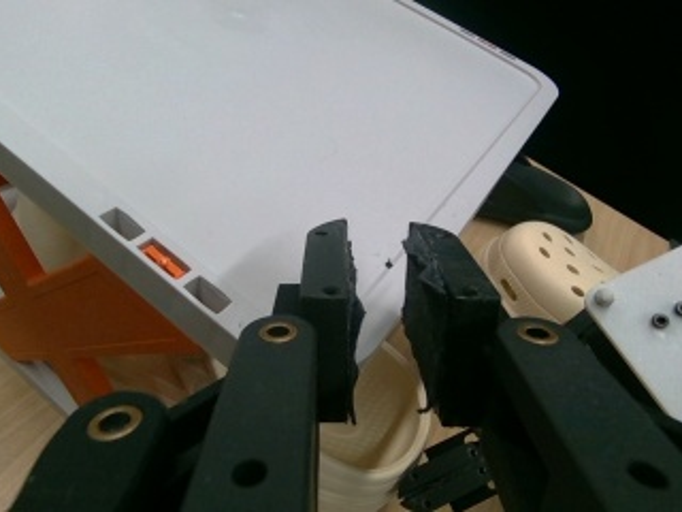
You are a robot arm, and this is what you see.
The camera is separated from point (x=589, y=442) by 0.052 m.
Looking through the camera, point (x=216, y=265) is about 0.101 m away.
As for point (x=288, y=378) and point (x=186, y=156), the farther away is point (x=186, y=156).
